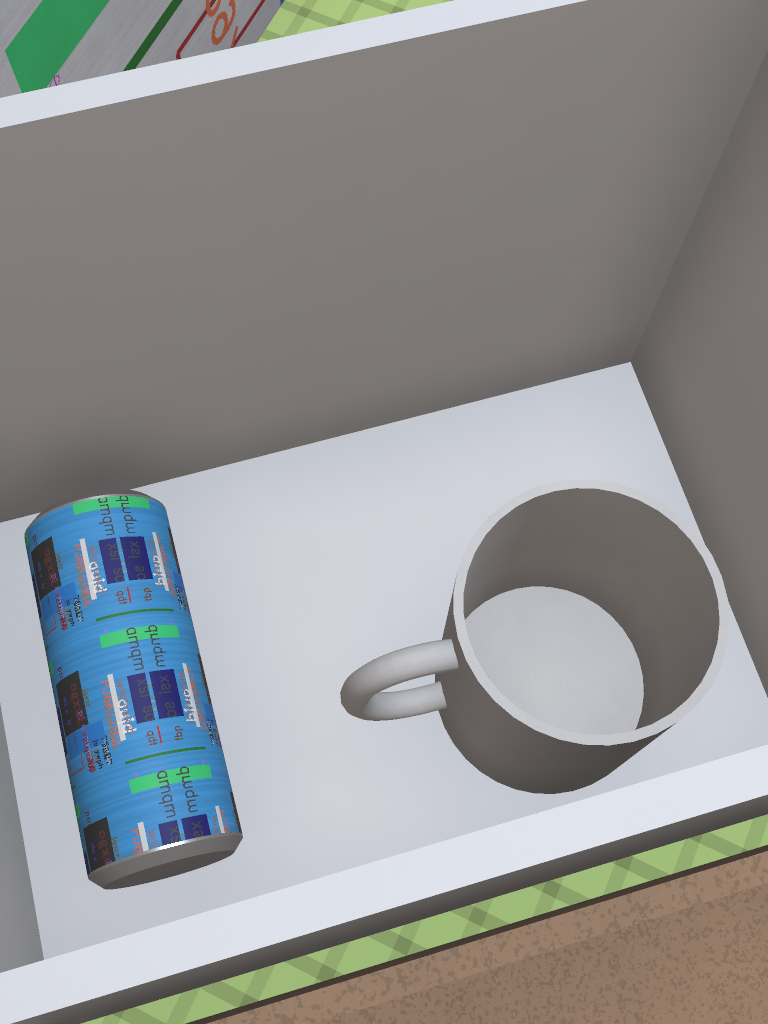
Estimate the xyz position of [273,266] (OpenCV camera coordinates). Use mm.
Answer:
(-34, -75, 355)

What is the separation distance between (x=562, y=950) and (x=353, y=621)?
142 millimetres

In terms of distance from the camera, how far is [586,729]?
0.435 m

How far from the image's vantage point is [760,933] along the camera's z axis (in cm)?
41.4

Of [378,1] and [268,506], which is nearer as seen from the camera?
[268,506]

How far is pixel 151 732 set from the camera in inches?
15.16

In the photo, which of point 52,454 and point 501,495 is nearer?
point 52,454

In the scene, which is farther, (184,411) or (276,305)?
(184,411)

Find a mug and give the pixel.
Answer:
(564, 638)

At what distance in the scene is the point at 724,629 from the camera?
34.4 centimetres

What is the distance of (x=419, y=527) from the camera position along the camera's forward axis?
46.8 cm

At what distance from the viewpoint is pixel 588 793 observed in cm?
43.1

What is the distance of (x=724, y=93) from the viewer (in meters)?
0.338

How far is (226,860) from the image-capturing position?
0.421 m

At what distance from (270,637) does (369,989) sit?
0.692 feet

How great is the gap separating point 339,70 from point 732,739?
286mm

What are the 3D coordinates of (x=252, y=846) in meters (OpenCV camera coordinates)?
(-0.048, 0.122, 0.423)

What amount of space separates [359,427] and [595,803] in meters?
0.282
